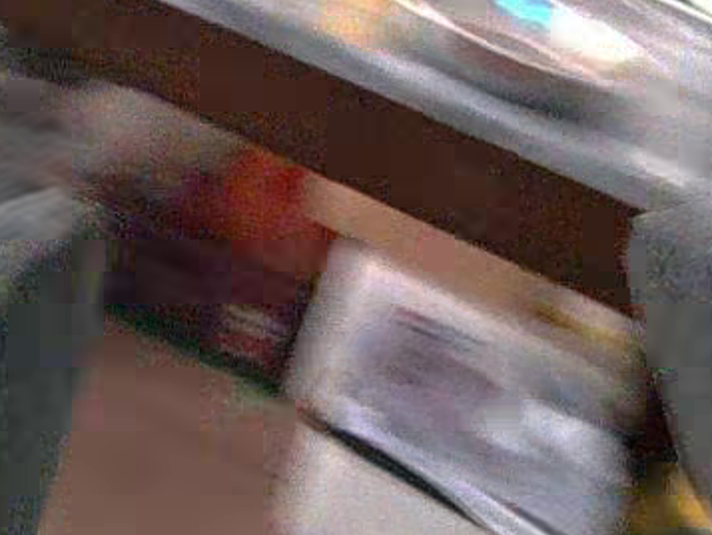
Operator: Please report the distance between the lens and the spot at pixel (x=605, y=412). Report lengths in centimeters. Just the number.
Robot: 98.4
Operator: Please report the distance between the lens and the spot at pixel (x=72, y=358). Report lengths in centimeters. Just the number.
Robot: 8.7
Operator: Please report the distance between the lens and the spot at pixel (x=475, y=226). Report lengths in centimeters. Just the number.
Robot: 47.5
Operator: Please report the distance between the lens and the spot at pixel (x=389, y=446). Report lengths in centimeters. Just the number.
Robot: 87.5
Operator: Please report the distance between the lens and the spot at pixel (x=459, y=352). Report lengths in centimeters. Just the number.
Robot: 101.3
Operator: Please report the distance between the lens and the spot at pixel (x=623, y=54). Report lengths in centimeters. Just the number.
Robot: 49.0
